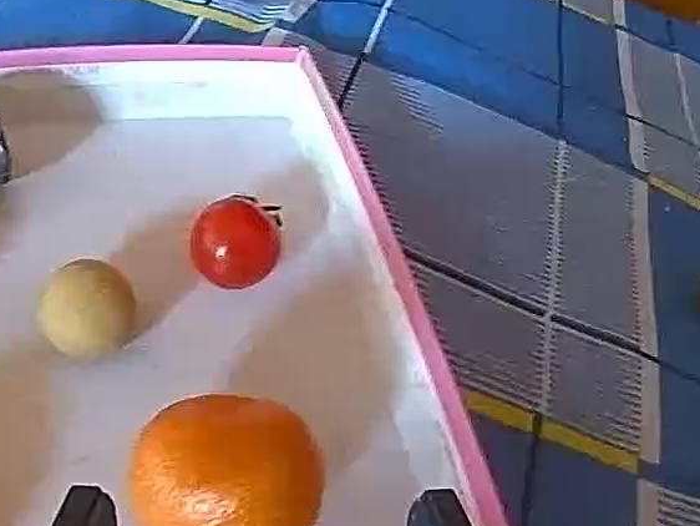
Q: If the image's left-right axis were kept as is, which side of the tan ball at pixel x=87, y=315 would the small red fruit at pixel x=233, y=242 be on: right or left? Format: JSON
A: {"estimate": "right"}
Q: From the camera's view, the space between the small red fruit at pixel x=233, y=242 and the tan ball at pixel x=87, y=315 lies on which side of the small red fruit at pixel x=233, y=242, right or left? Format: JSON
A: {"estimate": "left"}
